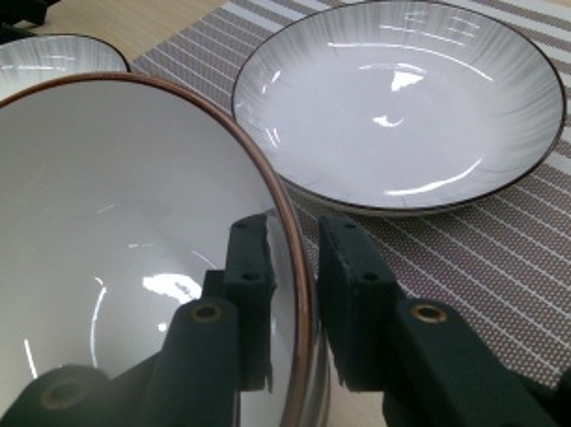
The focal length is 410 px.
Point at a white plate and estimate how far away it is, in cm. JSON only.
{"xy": [398, 97], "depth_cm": 26.3}
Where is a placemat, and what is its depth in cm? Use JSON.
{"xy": [532, 258], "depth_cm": 19.6}
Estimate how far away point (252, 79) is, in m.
0.261
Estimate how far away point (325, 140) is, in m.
0.250
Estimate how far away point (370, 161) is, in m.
0.236
